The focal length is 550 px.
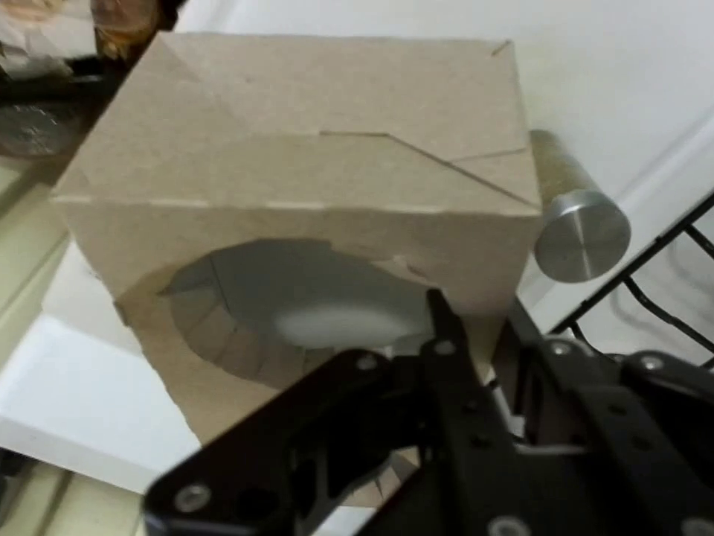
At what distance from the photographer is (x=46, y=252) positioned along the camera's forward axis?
0.549 metres

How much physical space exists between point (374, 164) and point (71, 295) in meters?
0.330

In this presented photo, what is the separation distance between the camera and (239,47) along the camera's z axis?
159 millimetres

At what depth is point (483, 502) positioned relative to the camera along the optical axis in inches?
2.86

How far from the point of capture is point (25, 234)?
55.1cm

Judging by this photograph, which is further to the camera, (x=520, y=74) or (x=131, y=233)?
(x=520, y=74)

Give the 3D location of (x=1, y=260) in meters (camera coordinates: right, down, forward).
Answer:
(-0.329, -0.007, 0.514)

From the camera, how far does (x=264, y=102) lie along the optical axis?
0.142 meters

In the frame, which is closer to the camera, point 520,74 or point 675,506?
point 675,506

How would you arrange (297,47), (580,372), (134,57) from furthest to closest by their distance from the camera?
(134,57) → (297,47) → (580,372)

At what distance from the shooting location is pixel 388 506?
84mm

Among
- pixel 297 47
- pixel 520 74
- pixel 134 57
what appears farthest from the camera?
pixel 134 57

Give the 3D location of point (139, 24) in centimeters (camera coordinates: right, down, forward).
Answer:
(-19.5, -21.9, 49.6)

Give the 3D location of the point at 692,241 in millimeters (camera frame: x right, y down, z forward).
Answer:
(271, -21, 436)

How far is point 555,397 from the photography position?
0.110 m

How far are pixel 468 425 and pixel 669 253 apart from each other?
42.5 centimetres

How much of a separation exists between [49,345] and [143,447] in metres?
0.098

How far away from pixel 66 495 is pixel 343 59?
0.383m

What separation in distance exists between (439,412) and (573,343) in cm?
5.0

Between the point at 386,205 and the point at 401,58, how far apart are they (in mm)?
60

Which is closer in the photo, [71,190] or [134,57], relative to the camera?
[71,190]

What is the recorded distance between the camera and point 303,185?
12.2 centimetres

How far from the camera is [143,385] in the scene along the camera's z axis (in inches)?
16.16
